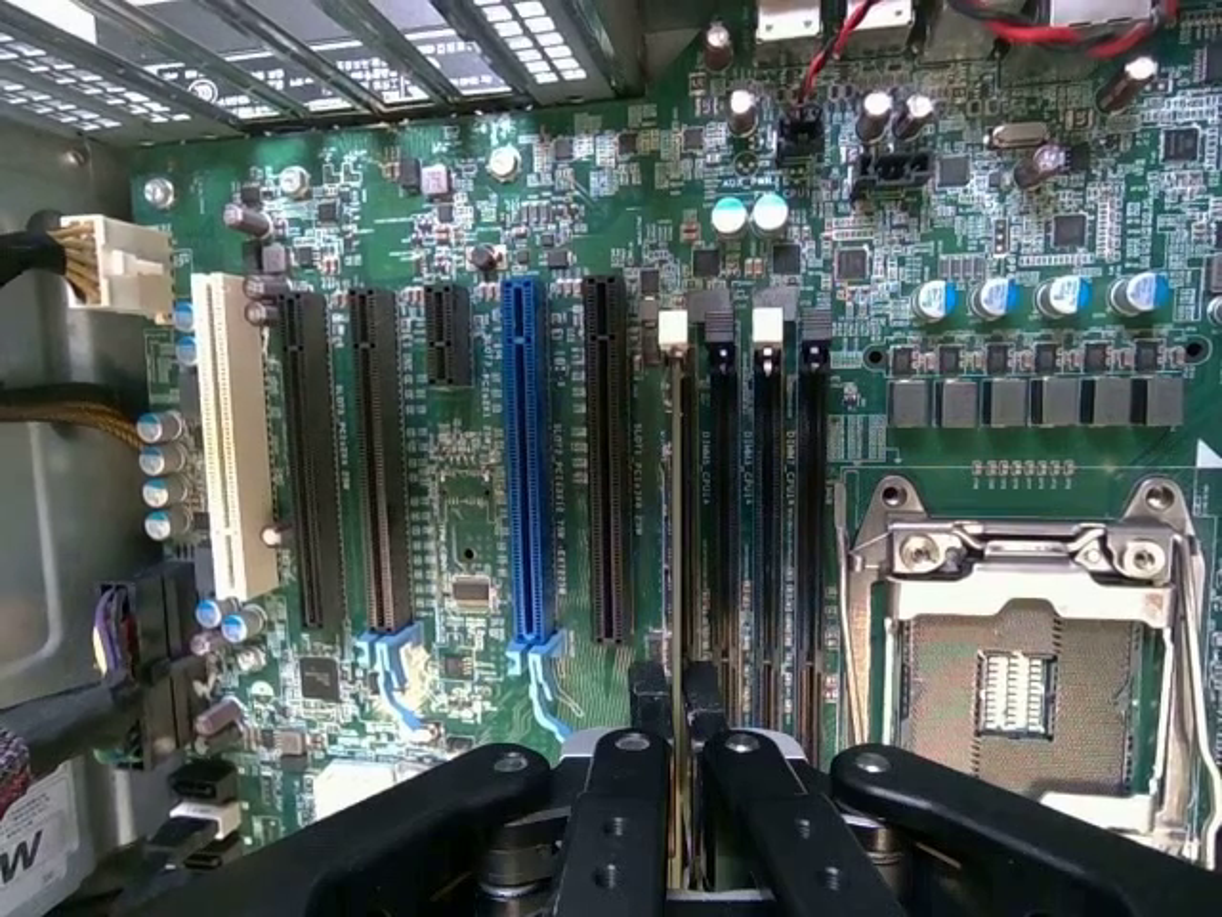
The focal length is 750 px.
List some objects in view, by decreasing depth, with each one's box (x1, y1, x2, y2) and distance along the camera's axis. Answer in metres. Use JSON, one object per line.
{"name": "black cable connector", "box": [145, 816, 218, 869], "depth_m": 0.214}
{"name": "white power connector", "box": [61, 214, 174, 319], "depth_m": 0.194}
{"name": "green computer motherboard", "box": [134, 11, 1222, 858], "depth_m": 0.171}

